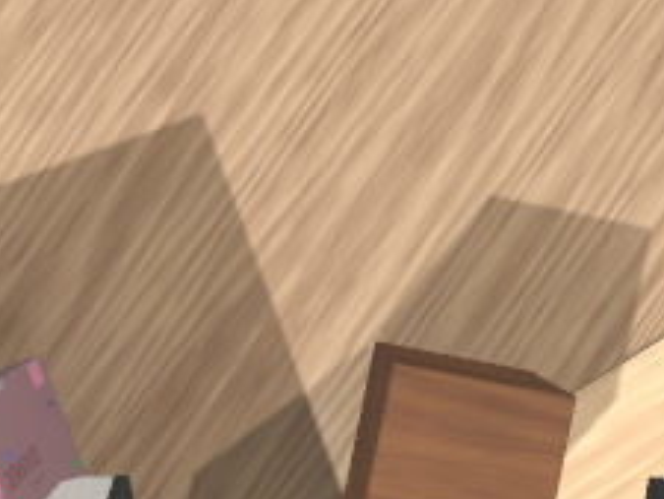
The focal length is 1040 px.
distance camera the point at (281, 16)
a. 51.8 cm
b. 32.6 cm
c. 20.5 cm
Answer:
b. 32.6 cm
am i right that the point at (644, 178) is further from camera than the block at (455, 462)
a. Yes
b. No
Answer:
a. Yes
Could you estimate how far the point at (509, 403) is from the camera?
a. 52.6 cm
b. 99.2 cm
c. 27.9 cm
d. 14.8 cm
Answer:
c. 27.9 cm
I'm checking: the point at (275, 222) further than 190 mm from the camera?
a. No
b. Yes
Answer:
b. Yes
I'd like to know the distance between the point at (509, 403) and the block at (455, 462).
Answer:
2.1 cm
